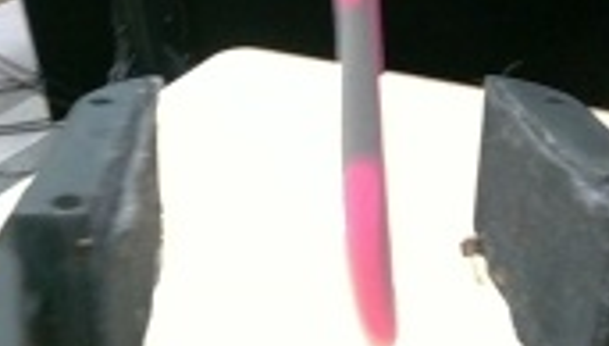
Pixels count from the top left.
- the spot at <528, 119> vs the toothbrush near <354, 12> closest: the spot at <528, 119>
- the spot at <226, 12> depth from viewpoint: 132.8 cm
- measured distance the spot at <528, 119> to the spot at <240, 258>: 31.8 cm
- nearer item, the spot at <283, 44> vs the spot at <400, 169>: the spot at <400, 169>
